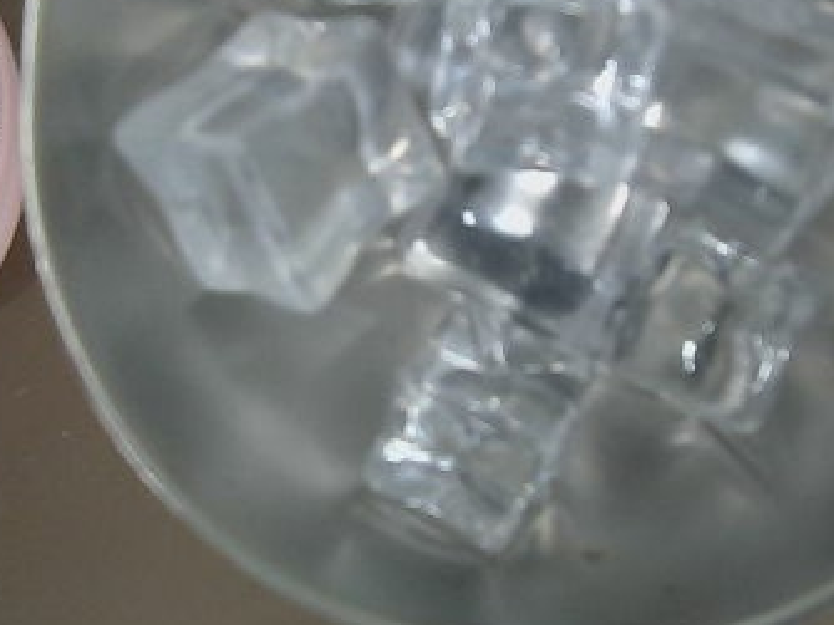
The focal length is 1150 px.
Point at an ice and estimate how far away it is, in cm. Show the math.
Position in the image: (277, 158)
Endpoints: (180, 243), (394, 80)
Size in the image = sqrt((394 - 180)**2 + (243 - 80)**2) = 269 px
Physical size ~ 3.9 cm
Depth = focal length * physical size / size in the image = 1150 * 3.9 / 269 = 16.7 cm
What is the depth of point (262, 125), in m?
0.163
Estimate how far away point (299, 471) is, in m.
0.158
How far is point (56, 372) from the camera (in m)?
0.423
